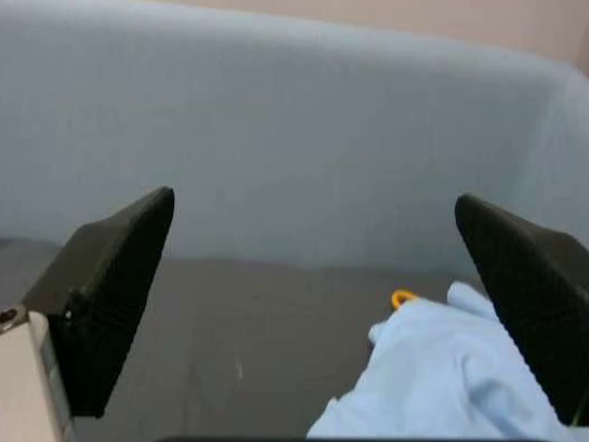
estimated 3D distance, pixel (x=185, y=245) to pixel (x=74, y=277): 26.7 inches
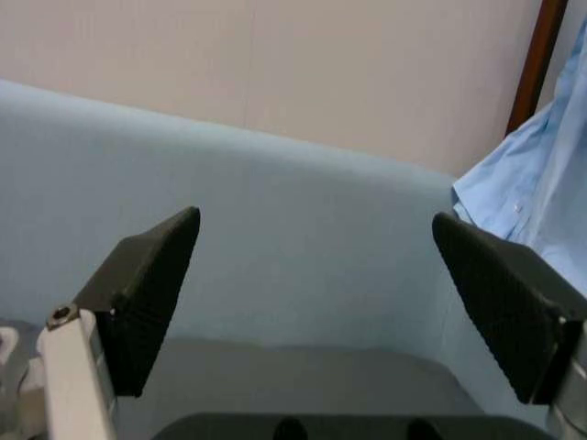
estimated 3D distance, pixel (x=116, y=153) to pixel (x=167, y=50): 8.8 inches
